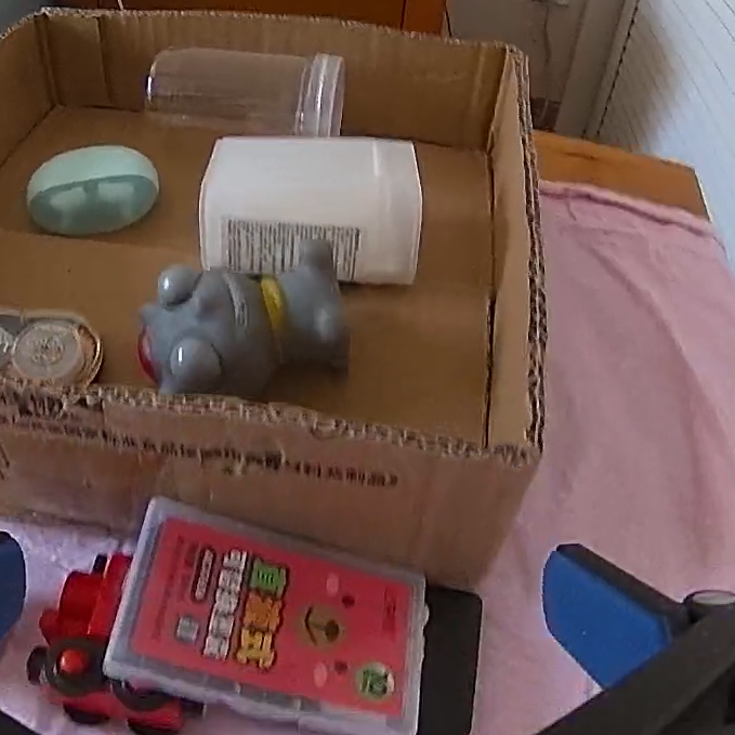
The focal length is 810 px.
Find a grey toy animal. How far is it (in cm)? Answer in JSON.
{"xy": [245, 331], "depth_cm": 26.4}
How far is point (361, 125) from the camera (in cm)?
40.5
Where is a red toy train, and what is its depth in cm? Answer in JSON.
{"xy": [90, 654], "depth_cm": 21.2}
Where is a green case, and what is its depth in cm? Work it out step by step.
Location: (93, 191)
Opposite edges: (26, 202), (160, 178)
Span in the image = √((160 - 26)² + (202 - 178)²) = 136 px
True span ≈ 6.0 cm
Depth = focal length · true span / span in the image = 810 · 6.0 / 136 = 35.7 cm
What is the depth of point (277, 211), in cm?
29.5
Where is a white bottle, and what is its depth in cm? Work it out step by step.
Location: (315, 207)
Opposite edges: (199, 202), (423, 214)
Span in the image = √((423 - 199)² + (214 - 202)²) = 224 px
True span ≈ 8.3 cm
Depth = focal length · true span / span in the image = 810 · 8.3 / 224 = 30.0 cm
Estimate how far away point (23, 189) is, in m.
0.372
